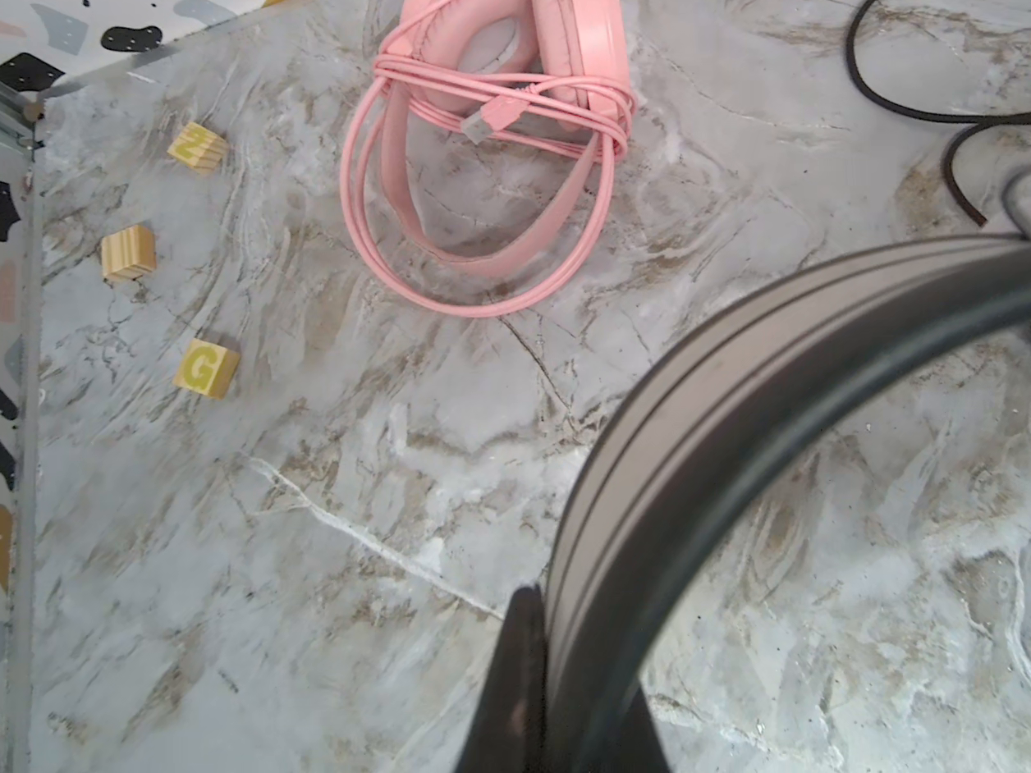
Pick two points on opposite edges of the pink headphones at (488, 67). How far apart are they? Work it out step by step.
Physical span: about 15.8 cm
Edge pixels: (385, 38), (635, 110)
Apparent span = sqrt((635 - 385)^2 + (110 - 38)^2) = 260 px
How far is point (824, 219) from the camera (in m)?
0.346
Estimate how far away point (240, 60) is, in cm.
45.4
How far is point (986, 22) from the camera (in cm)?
37.0
